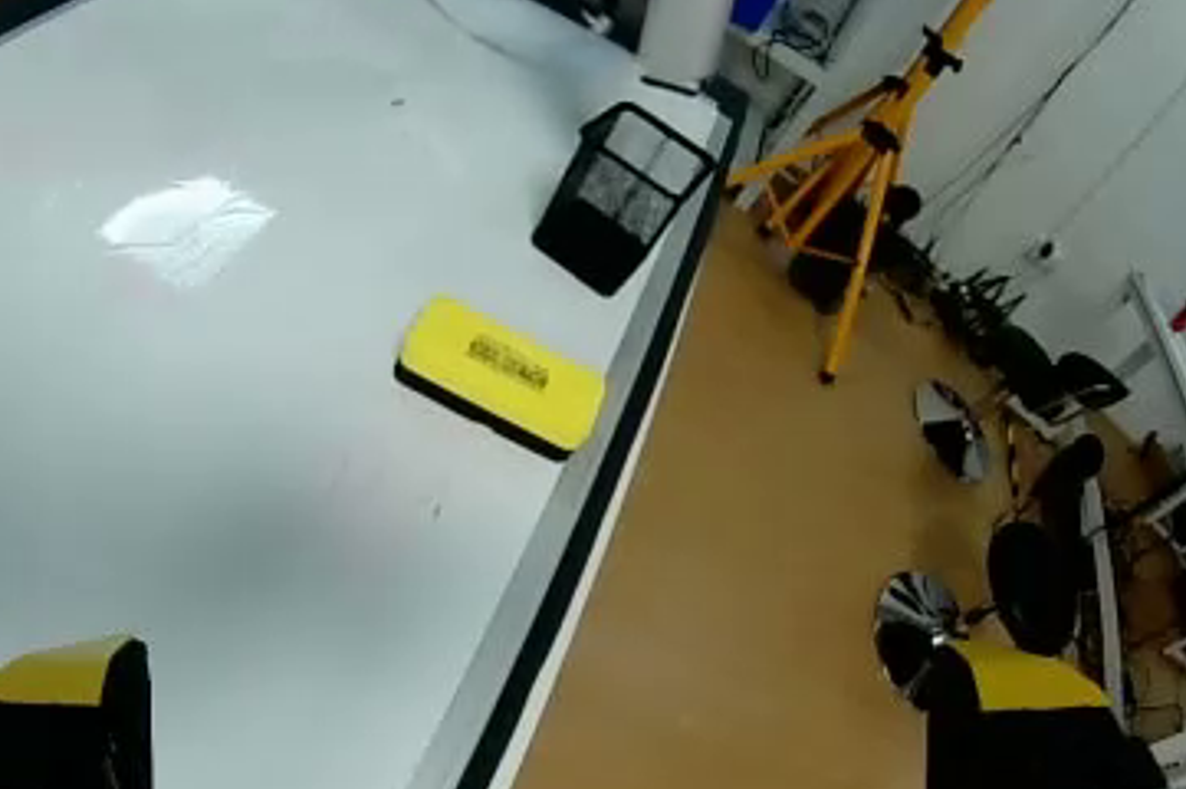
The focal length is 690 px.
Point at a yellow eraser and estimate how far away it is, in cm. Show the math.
Pixel: (481, 369)
Edge pixels: (409, 333), (594, 425)
Apparent size = √((594 - 409)² + (425 - 333)²) = 207 px
Actual size ≈ 11.1 cm
Distance from the camera = focal length · actual size / apparent size = 690 · 11.1 / 207 = 37.0 cm
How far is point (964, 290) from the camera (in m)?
2.434
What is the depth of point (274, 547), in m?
0.293
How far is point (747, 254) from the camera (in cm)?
206.4
